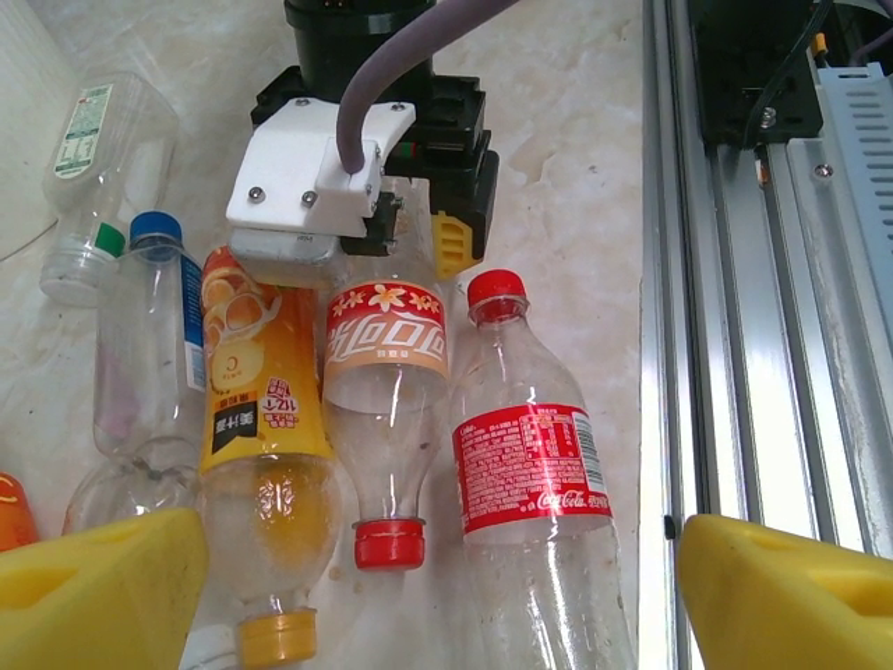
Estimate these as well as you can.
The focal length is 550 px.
Input: Which of left or right would make the claim 'the metal rail @ 726,279 isn't on the gripper's ___' the truth, judging by the camera view?
Output: left
Input: Would it be accurate to say the red-label cola bottle @ 530,468 is farther from the camera than the metal rail @ 726,279?
Output: no
Input: Would sliding the red-label cola bottle @ 530,468 leftward in the image start closing the horizontal gap to the flower-label bottle @ 388,356?
Output: yes
Input: The orange juice bottle @ 258,405 would fall on which page of a book spread, left or right, if the image is printed as-is?
Output: left
Input: Reading the scene left to right like a line of text, which comes first, the flower-label bottle @ 388,356 or the metal rail @ 726,279?
Output: the flower-label bottle
Input: If this image were spun half a turn, would the gripper appear right of the orange juice bottle @ 258,405?
Output: no
